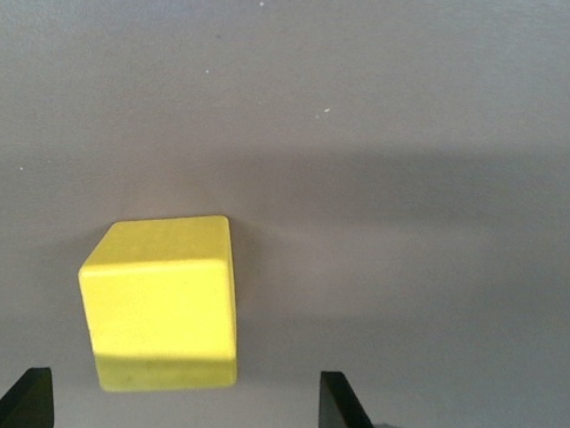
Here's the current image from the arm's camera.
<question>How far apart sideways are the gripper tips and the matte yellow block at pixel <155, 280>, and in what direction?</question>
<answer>1.0 centimeters left</answer>
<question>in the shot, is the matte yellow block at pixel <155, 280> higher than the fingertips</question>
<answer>Yes</answer>
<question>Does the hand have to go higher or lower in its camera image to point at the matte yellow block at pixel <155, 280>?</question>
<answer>Up</answer>
